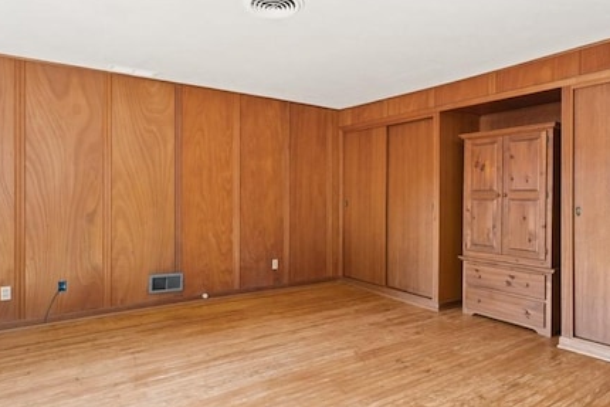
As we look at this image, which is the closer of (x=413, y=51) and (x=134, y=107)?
(x=413, y=51)

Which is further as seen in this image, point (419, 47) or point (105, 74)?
point (105, 74)

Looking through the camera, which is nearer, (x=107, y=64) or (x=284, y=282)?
(x=107, y=64)

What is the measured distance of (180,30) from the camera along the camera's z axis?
114 inches

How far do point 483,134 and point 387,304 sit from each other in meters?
2.05

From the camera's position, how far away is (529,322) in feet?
11.4

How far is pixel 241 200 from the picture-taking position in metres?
4.77

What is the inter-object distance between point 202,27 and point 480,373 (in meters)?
3.05

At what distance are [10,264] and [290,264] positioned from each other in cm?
290

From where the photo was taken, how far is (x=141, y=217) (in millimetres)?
4147

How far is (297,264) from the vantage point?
17.2 ft

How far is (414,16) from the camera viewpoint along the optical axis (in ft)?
8.54

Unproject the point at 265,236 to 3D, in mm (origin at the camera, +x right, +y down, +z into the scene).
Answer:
(-482, 404, 4955)

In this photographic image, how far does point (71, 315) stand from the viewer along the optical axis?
12.4ft

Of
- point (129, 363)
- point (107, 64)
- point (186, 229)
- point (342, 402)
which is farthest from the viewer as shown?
point (186, 229)

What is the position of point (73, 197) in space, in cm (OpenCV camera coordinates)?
(-219, -5, 380)

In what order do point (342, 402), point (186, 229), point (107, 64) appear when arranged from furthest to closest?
point (186, 229) → point (107, 64) → point (342, 402)

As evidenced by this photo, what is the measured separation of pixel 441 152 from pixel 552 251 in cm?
145

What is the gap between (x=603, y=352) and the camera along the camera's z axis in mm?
2921

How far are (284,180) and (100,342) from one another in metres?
2.73

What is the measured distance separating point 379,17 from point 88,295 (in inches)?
140

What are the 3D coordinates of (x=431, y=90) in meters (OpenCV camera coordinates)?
(1.37, -1.22, 4.26)

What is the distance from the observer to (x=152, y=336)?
3.37 m
